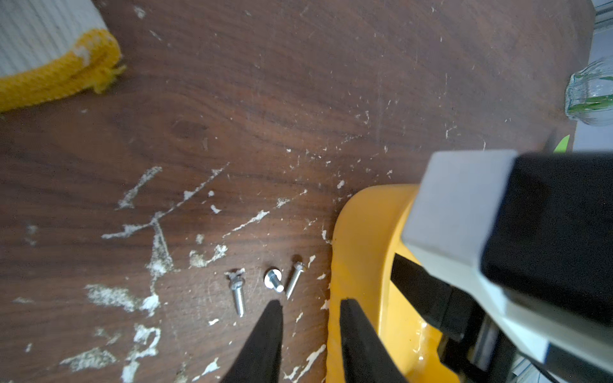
the screw at 298,266 distance (gripper tips) - 0.06 meters
